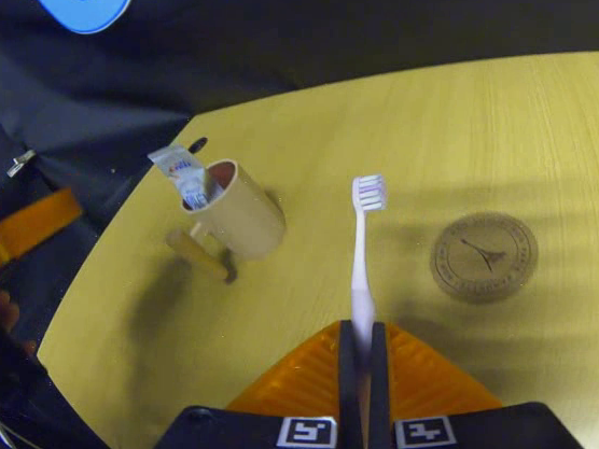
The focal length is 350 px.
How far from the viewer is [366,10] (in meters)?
0.368

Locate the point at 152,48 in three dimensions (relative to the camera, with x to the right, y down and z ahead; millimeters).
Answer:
(-294, -356, 534)

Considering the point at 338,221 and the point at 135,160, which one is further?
the point at 135,160

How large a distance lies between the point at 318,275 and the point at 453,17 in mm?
392

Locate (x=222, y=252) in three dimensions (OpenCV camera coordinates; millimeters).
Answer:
(-95, 41, 420)

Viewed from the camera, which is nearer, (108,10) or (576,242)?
(576,242)

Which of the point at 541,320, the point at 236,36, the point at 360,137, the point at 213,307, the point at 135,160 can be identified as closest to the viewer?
the point at 541,320

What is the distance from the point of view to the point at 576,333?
175 millimetres

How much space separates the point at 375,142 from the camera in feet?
1.335

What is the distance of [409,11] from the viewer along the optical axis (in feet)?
1.142

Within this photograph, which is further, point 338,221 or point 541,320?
point 338,221

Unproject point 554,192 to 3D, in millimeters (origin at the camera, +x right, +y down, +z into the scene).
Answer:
(223, -25, 245)

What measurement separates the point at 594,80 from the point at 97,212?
1300 mm

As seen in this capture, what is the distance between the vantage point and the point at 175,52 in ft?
1.757

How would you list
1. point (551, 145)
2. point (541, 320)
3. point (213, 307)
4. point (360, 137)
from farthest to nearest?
1. point (360, 137)
2. point (213, 307)
3. point (551, 145)
4. point (541, 320)

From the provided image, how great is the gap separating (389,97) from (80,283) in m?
0.667

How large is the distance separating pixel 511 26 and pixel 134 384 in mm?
702

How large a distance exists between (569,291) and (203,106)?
0.739m

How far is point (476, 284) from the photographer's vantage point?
0.243 m

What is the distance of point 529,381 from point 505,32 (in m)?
0.448

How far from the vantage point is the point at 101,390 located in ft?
1.230

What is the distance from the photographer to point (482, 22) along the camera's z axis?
323 millimetres

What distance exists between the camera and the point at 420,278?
0.274m
